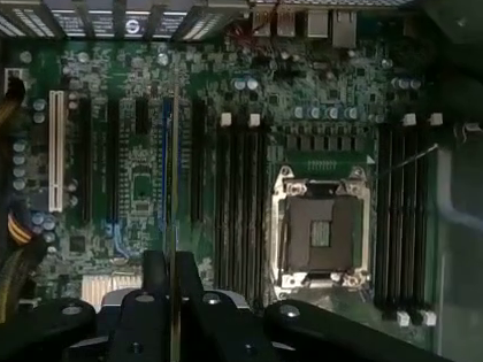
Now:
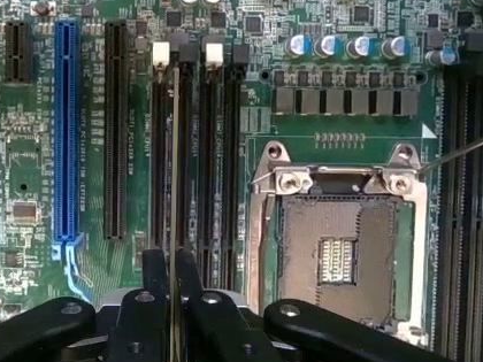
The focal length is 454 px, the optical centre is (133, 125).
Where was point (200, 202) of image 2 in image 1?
[244, 201]
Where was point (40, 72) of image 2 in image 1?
[152, 126]
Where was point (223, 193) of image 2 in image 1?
[257, 196]
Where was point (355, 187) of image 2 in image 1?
[331, 191]
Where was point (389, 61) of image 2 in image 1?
[348, 120]
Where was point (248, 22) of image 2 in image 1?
[271, 98]
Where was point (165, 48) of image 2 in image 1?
[228, 117]
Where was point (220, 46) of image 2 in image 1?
[258, 115]
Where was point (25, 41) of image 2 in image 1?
[146, 110]
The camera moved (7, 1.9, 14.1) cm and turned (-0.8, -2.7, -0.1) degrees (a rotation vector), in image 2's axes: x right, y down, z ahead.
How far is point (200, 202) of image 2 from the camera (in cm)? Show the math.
In image 1: (244, 201)
Lens distortion: small
Corrected for the turn = (244, 201) rotated by (0.8, 2.7, 0.1) degrees = (267, 196)
Disparity in x = 267 − 200 = 67 px
Pixels from centre = 267 − 133 = 134 px
Depth = (focal length × move right − pixels from centre × move ahead) / disparity = (454 × 7 − 134 × 14.1) / 67 = (3178 − 1889.4) / 67 = 1288.6 / 67 = 19.2 cm
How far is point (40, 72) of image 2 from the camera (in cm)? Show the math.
In image 1: (152, 126)
Lens distortion: small
Corrected for the turn = (152, 126) rotated by (0.8, 2.7, 0.1) degrees = (173, 120)
Disparity in x = 173 − 40 = 133 px
Pixels from centre = 173 − 133 = 40 px
Depth = (focal length × move right − pixels from centre × move ahead) / disparity = (454 × 7 − 40 × 14.1) / 133 = (3178 − 564) / 133 = 2614 / 133 = 19.7 cm
